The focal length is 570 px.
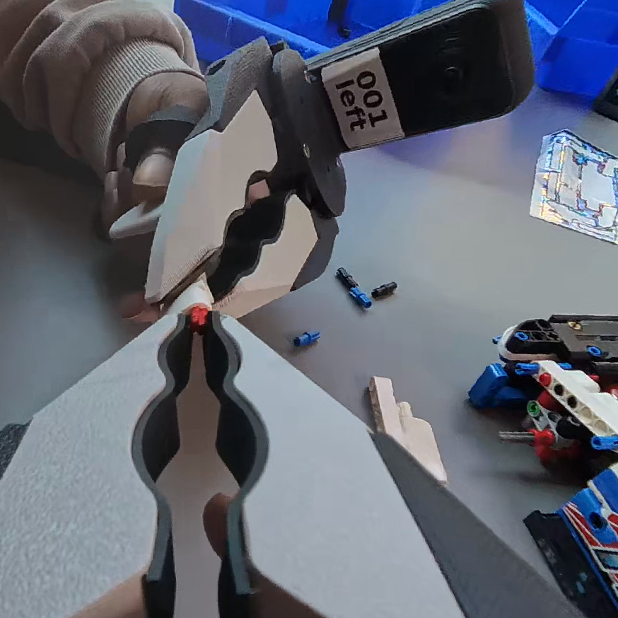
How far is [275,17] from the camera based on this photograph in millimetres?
634

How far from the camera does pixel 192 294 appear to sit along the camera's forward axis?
156 millimetres

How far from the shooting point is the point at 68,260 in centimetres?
28.6

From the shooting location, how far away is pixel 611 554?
217 millimetres

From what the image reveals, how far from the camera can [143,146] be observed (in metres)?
0.23

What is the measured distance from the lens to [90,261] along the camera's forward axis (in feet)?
0.95

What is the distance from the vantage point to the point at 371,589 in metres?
0.07

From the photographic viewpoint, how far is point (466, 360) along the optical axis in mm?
310

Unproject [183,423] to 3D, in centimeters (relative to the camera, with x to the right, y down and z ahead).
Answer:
(-5.4, 4.8, 22.8)

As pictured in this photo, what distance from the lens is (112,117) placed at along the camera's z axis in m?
0.30
